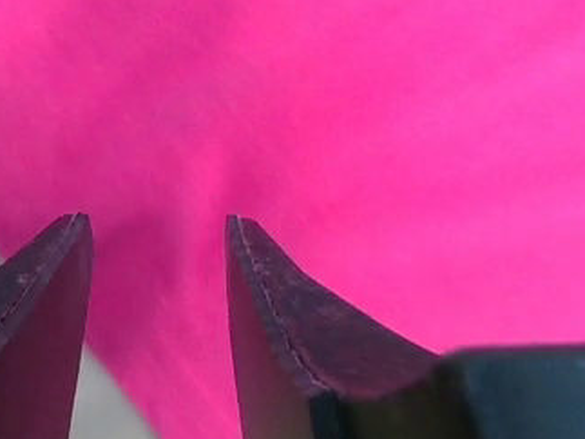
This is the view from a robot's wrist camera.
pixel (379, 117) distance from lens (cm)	18.9
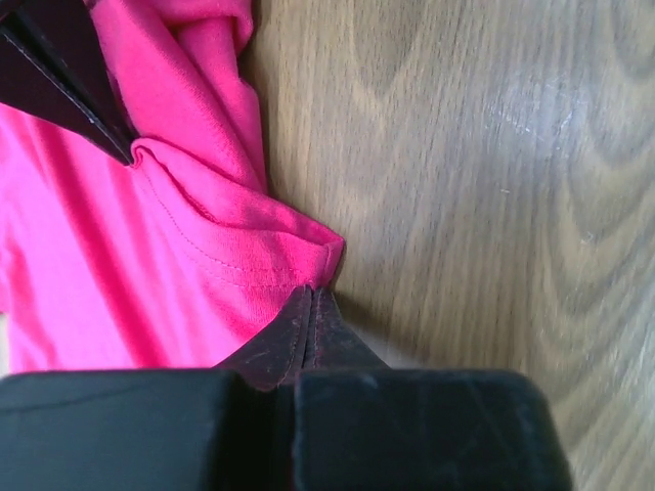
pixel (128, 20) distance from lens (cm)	14.2
